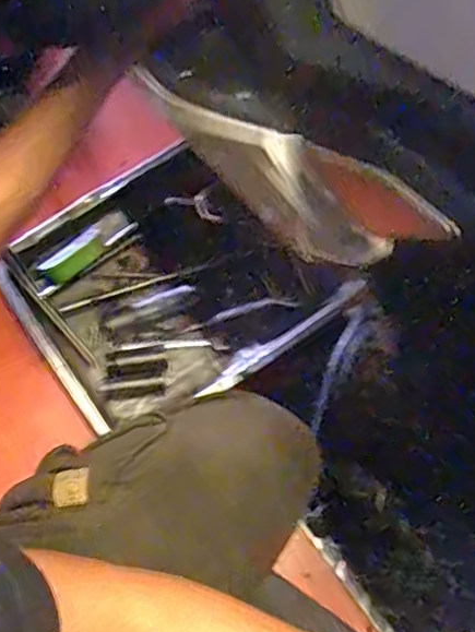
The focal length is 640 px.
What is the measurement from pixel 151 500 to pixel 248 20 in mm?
394

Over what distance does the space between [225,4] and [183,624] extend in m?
0.453

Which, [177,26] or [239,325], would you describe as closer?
[177,26]

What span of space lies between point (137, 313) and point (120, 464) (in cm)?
30.6

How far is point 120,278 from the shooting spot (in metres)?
0.792

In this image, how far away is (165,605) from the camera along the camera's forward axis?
0.291 m

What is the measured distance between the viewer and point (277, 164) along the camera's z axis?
0.453 metres

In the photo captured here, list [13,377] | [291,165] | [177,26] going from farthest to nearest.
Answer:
[13,377] → [177,26] → [291,165]

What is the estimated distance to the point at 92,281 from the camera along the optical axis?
2.548 ft

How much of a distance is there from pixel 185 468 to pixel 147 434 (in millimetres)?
43

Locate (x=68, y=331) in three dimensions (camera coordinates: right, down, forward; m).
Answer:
(-0.205, 0.019, 0.752)

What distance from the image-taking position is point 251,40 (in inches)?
21.95

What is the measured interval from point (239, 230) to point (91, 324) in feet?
0.713

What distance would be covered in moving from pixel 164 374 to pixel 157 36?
0.385m

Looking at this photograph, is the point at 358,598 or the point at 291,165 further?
the point at 358,598

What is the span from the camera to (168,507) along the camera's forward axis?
513 mm

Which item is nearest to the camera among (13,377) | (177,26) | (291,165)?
(291,165)

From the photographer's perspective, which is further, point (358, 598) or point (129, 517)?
point (358, 598)

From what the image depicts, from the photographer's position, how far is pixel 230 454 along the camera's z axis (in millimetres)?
571

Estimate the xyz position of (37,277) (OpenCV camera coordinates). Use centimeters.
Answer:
(-24.3, -4.6, 75.6)

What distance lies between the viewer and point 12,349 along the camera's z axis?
0.716m

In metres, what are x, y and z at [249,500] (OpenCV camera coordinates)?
(0.010, 0.166, 0.569)

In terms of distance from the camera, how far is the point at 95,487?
19.09 inches
